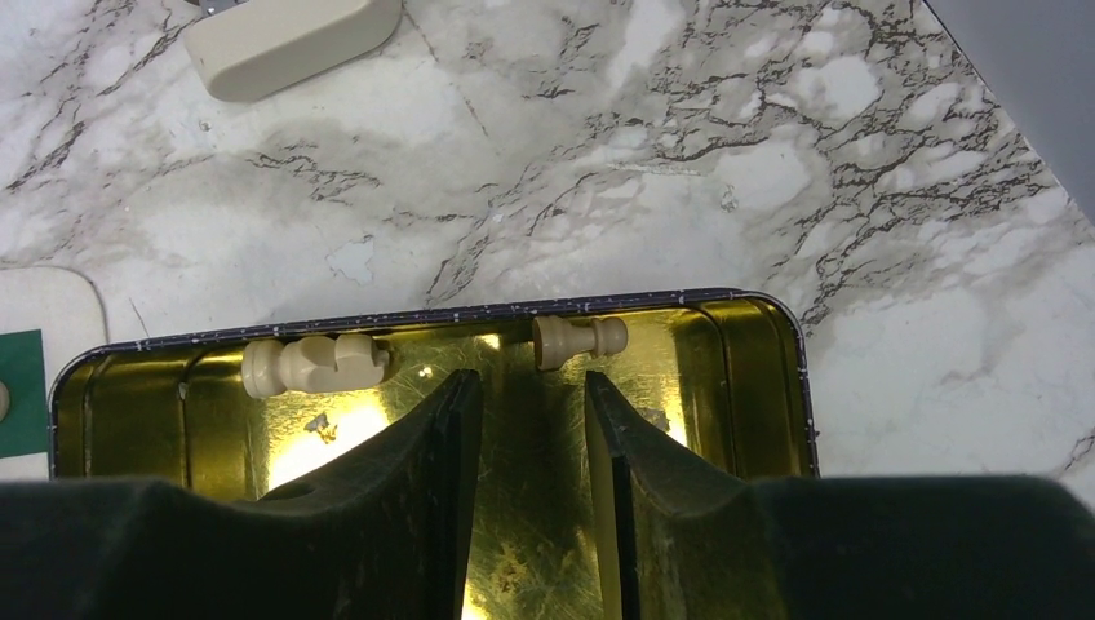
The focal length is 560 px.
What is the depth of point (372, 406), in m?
0.175
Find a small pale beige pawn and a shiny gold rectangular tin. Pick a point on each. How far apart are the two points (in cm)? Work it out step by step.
Small pale beige pawn: at (561, 339), depth ~ 16.3 cm
Shiny gold rectangular tin: at (158, 416), depth ~ 15.7 cm
Difference across the image ~ 11.6 cm
Depth difference = 16.3 - 15.7 = 0.6 cm
Straight-line distance = sqrt(difference across the image**2 + depth difference**2) = sqrt(11.6**2 + 0.6**2) = 11.6 cm
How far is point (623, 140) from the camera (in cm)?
18.8
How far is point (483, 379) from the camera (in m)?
0.178
